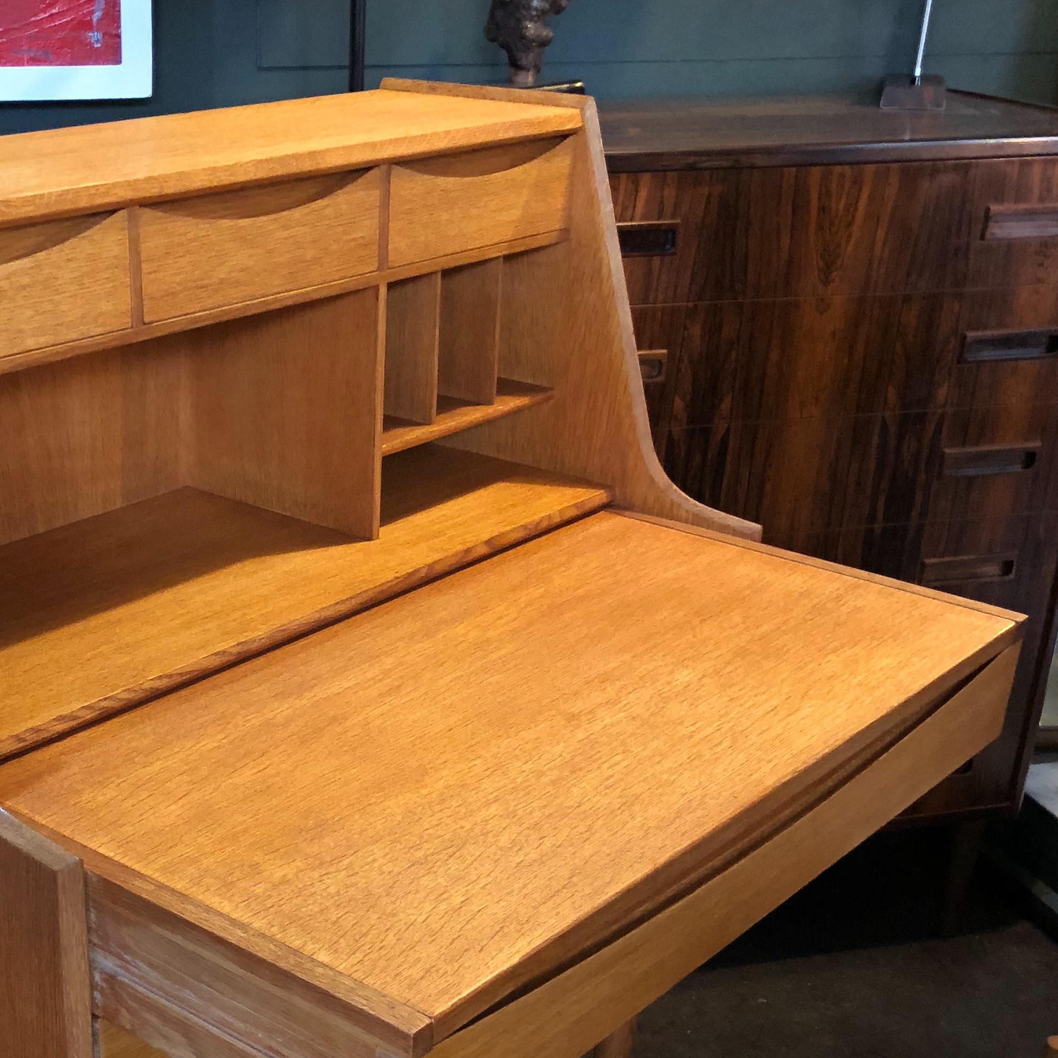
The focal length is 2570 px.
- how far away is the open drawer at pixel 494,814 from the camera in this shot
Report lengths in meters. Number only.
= 2.174
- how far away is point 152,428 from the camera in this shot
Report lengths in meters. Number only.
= 2.789
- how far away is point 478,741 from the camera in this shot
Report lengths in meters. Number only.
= 2.293
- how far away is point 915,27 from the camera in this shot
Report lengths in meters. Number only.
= 3.631
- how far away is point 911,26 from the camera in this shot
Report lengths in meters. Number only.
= 3.628
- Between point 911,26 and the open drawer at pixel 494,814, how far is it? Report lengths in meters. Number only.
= 1.955
